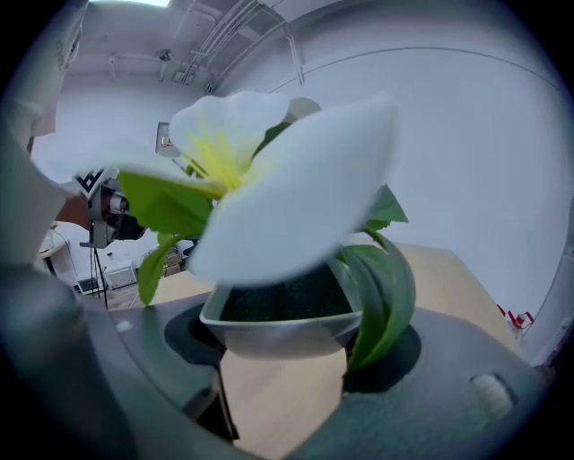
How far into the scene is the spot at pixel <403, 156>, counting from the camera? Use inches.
22.8 inches
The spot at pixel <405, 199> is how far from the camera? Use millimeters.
622 millimeters
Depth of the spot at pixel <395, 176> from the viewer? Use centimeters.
63.4 centimeters
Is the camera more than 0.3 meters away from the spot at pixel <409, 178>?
Yes
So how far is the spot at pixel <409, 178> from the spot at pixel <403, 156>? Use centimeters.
12.9 centimeters
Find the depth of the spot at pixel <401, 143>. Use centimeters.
56.5 centimeters
